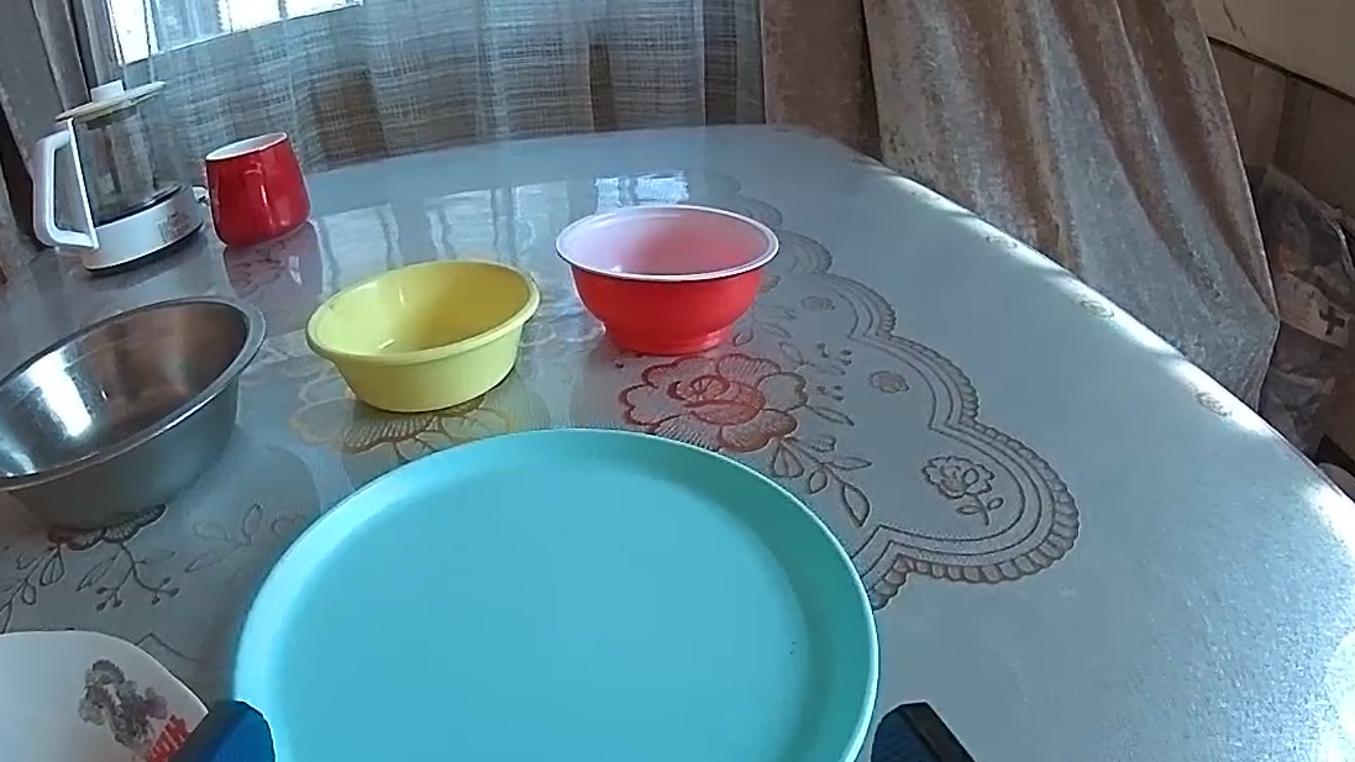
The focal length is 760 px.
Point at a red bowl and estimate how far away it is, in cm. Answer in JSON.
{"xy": [637, 288], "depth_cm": 34.8}
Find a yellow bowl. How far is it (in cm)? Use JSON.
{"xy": [439, 355], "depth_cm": 32.3}
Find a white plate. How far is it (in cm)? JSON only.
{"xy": [6, 745], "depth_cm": 18.7}
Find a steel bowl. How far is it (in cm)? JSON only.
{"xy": [116, 416], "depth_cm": 36.7}
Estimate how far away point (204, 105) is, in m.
0.928
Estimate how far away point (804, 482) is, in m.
0.301
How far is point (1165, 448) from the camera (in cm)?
30.0
